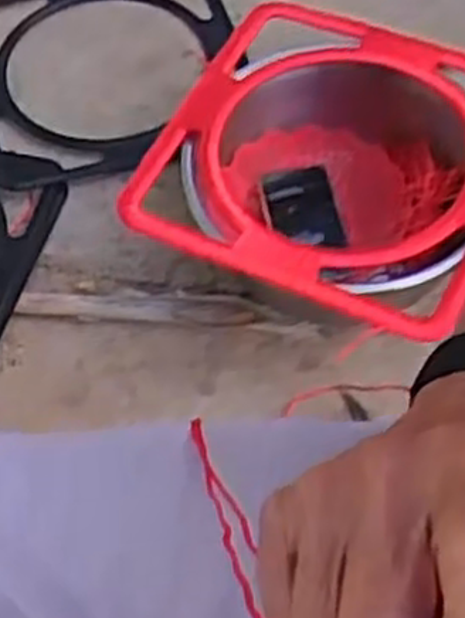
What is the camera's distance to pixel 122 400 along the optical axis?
3.343 ft

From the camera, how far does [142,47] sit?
1252 mm

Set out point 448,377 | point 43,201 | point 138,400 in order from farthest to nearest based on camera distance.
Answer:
1. point 43,201
2. point 138,400
3. point 448,377

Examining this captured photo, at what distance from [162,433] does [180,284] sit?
0.565 m

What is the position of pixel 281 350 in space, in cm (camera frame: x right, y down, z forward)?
(5.0, 4.4, 103.8)

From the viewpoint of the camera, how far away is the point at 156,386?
1.024 meters

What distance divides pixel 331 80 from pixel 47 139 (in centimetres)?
34.9

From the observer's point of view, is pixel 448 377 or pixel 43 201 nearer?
pixel 448 377

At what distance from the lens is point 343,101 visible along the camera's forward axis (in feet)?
3.571

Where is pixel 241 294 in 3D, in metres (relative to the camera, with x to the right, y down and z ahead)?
(0.009, -0.015, 1.062)

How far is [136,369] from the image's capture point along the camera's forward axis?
103.0 centimetres

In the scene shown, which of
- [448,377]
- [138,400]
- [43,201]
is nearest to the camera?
[448,377]

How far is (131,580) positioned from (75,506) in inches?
1.81

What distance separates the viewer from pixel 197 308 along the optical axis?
1.045 m

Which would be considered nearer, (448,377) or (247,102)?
(448,377)

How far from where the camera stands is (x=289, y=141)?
1112mm

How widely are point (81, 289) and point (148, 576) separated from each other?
24.40 inches

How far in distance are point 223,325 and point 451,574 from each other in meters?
0.817

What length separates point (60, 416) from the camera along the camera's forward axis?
100.5 centimetres

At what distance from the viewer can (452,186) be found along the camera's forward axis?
105.3cm

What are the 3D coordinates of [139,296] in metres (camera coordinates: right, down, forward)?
(-0.097, -0.012, 1.055)

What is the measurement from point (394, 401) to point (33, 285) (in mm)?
404

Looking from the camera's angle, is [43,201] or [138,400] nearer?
[138,400]
